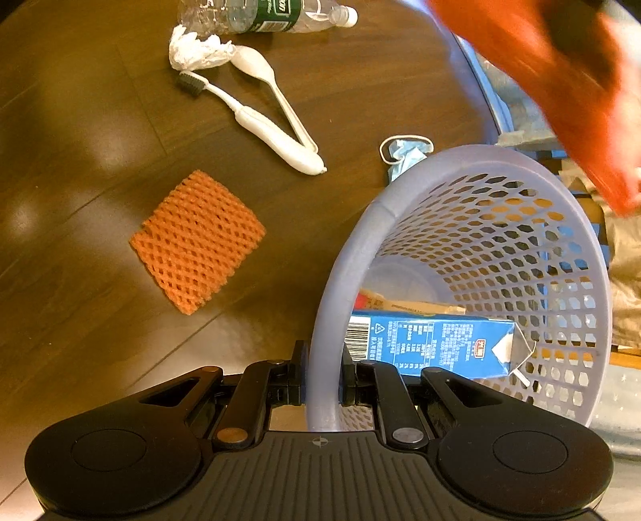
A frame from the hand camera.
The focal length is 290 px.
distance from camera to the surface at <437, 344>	16.1 cm.
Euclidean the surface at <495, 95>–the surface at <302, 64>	64.0 cm.
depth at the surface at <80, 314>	18.2 cm.
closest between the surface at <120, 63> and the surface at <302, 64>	The surface at <120, 63>.
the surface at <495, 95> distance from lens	60.8 cm.
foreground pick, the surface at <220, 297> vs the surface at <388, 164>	The surface at <220, 297>.
